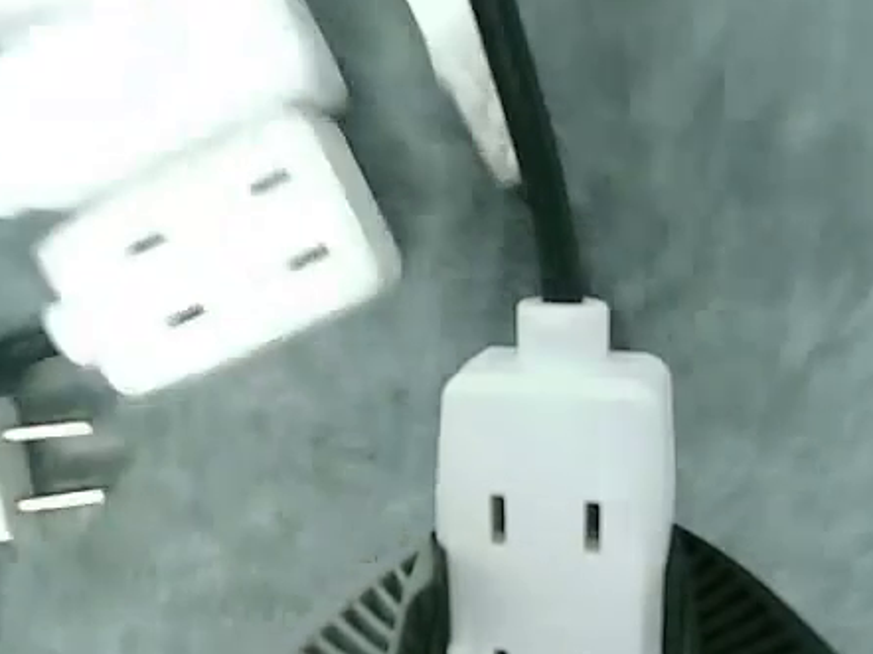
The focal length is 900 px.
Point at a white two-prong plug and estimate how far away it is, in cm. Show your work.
Pixel: (555, 483)
Edge pixels: (438, 512), (673, 521)
Size in the image = sqrt((673 - 438)^2 + (521 - 512)^2) = 235 px
Real size ≈ 3.1 cm
Depth = focal length * real size / size in the image = 900 * 3.1 / 235 = 11.9 cm
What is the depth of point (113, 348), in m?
0.130
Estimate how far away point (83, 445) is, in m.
0.150
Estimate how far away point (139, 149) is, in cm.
12.2
